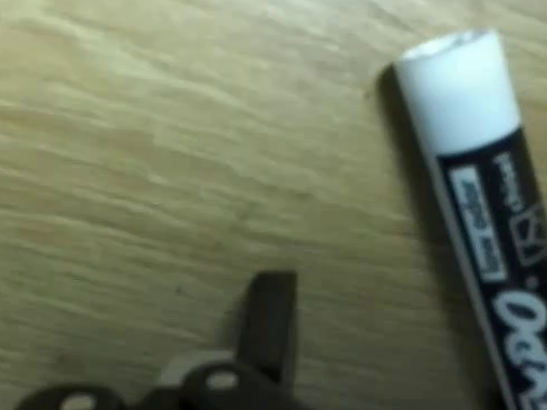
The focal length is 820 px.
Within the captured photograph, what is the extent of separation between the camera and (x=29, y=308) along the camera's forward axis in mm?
157

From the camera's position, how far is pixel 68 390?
0.366 ft

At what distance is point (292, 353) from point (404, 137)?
0.147ft

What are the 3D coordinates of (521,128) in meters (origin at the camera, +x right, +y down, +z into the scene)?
(0.043, -0.013, 0.137)

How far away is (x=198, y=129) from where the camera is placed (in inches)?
5.87

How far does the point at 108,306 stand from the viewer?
157mm

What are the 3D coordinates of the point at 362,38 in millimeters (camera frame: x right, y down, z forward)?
(16, -29, 145)

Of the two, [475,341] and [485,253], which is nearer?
[485,253]

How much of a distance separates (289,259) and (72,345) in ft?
0.146

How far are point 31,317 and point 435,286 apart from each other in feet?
0.253

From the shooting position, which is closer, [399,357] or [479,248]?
[479,248]

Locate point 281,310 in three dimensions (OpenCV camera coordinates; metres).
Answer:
(0.002, 0.018, 0.141)

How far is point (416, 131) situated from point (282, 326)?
44 mm

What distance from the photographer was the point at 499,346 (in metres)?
0.146

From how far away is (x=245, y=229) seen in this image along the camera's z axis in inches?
6.07

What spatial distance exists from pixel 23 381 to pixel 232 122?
0.064m

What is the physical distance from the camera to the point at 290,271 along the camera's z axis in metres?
0.154

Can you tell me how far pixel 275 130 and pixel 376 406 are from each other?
0.059m

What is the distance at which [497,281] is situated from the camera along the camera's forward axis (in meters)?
0.140

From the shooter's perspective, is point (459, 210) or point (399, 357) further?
point (399, 357)

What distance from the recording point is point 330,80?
0.147 metres
